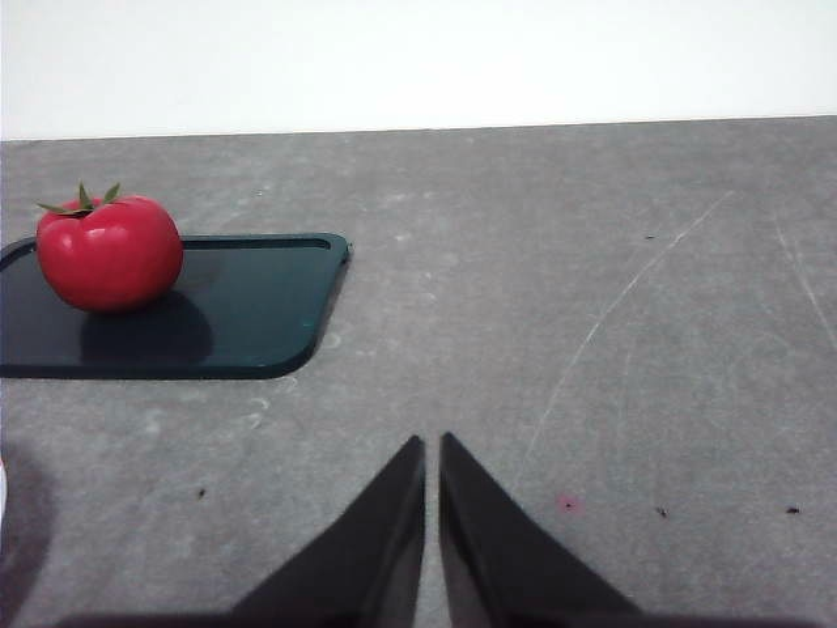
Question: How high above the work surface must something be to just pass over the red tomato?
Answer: It reaches 2.7 inches.

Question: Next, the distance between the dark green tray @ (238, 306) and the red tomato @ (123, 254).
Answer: About 2.8 inches.

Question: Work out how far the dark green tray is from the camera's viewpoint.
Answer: Around 14.9 inches.

